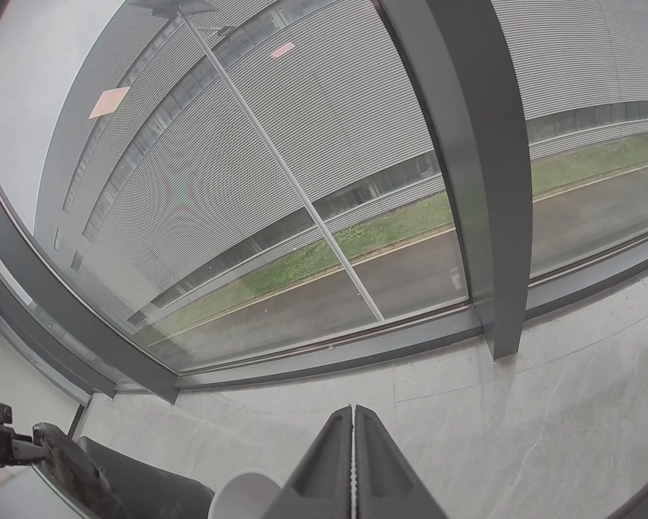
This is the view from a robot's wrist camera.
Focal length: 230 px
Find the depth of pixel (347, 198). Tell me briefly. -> 43.4 cm or so.
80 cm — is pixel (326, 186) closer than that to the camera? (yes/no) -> yes
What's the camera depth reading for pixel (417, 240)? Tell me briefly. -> The camera is 46.5 cm from pixel (417, 240).
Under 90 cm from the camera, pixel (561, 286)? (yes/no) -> yes
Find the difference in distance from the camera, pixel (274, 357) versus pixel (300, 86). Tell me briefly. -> About 44.7 cm further away.
